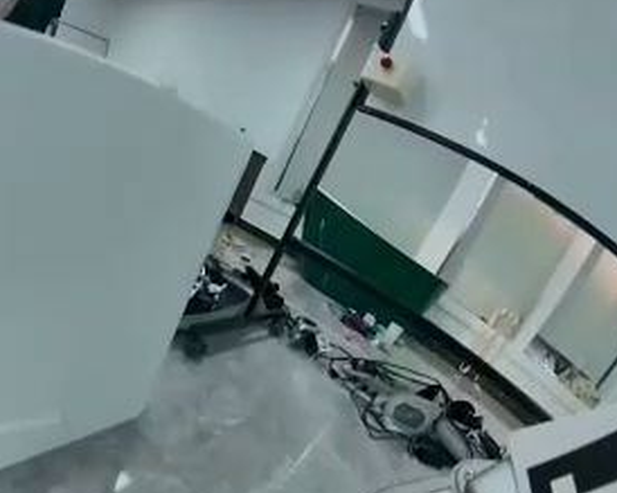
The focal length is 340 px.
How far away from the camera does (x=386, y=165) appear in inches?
119.59

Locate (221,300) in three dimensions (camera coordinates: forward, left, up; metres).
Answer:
(1.082, 0.277, -0.168)

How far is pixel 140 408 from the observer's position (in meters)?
0.560

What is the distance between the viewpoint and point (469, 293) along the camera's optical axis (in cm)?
266.3

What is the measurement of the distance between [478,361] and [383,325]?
146.1 centimetres

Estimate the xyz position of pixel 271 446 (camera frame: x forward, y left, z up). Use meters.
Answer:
(0.682, 0.066, -0.449)

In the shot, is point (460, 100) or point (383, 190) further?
point (383, 190)

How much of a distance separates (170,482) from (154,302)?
32.5 centimetres

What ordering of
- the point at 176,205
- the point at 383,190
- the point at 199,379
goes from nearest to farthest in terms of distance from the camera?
1. the point at 176,205
2. the point at 199,379
3. the point at 383,190

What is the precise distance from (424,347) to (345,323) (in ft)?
2.805

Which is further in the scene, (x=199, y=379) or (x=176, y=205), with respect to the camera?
(x=199, y=379)

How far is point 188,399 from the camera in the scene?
2.256 ft

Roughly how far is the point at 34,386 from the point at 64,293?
14.4cm

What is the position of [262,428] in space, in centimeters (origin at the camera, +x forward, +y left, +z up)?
(72.6, 9.4, -42.8)

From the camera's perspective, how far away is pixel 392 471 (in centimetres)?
83.2

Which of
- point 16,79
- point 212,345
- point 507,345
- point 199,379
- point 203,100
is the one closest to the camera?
point 16,79

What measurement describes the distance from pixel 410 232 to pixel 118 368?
270.7 cm

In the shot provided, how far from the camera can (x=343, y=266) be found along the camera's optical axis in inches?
37.58

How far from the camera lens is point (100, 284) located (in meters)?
0.371

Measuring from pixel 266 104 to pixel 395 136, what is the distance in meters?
1.236

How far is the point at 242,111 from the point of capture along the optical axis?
3.514 meters

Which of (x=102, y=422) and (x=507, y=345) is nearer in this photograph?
(x=102, y=422)

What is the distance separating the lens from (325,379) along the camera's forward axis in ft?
3.791
